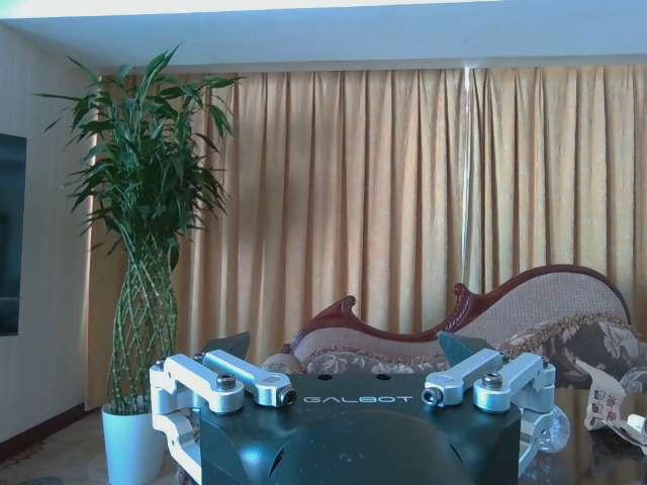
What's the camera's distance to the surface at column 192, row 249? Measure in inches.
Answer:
105.0 in.
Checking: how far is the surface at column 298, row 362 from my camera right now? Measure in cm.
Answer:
189.7 cm.
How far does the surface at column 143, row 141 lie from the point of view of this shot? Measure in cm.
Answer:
188.9 cm.
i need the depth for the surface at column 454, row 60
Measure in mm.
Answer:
2450 mm.
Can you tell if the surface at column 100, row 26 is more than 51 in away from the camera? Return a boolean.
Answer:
True
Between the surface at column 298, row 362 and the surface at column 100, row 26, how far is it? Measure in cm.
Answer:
198.7 cm.
